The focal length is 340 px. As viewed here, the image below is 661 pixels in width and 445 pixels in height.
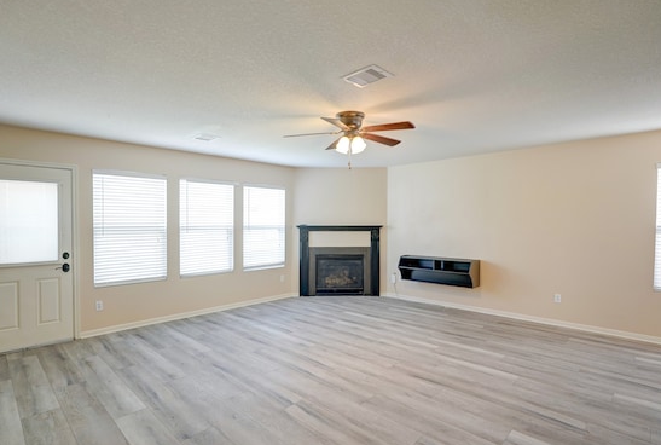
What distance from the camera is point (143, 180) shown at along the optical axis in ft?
16.0

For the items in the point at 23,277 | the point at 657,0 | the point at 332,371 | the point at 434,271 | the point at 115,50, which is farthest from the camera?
the point at 434,271

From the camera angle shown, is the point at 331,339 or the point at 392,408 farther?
the point at 331,339

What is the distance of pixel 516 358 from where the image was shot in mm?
3625

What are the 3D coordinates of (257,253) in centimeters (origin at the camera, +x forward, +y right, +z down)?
(628, -134, 57)

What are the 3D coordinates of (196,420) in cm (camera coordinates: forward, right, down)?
(250, -99, 146)

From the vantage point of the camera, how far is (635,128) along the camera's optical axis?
4020mm

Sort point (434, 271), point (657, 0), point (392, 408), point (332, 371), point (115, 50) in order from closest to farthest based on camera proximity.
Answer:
point (657, 0) → point (115, 50) → point (392, 408) → point (332, 371) → point (434, 271)

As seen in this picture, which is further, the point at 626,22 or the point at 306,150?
the point at 306,150

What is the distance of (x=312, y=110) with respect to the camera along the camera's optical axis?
331 cm

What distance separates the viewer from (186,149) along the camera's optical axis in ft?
16.7

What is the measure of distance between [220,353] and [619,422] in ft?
11.7

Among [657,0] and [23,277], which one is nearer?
[657,0]

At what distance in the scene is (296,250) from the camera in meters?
6.78

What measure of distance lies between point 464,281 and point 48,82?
218 inches

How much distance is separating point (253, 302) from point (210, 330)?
5.04 ft

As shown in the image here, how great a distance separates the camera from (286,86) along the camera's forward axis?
2.76 m

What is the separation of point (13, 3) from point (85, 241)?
11.0 feet

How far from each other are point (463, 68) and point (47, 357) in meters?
4.93

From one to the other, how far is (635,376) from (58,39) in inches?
208

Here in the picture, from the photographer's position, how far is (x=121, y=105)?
3198mm

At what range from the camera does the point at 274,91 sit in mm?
2851

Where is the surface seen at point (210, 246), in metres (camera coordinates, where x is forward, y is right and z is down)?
(5.62, -1.98, 0.39)
